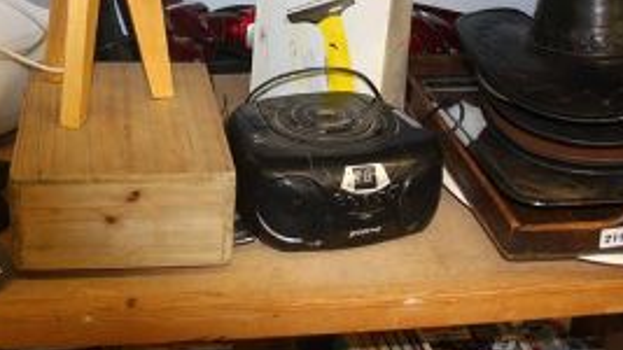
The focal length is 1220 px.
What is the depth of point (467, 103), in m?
1.629
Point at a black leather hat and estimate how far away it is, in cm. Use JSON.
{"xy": [593, 43], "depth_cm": 149.2}
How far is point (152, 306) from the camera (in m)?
1.300
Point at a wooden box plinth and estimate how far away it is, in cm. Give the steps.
Position in the image: (122, 176)
Edge pixels: (10, 201), (227, 152)
Size in the image = sqrt((227 - 10)^2 + (201 - 152)^2) = 222 px
Physical size ≈ 23.7 cm
Distance = focal length * physical size / size in the image = 1220 * 23.7 / 222 = 130.2 cm
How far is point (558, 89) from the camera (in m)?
1.467
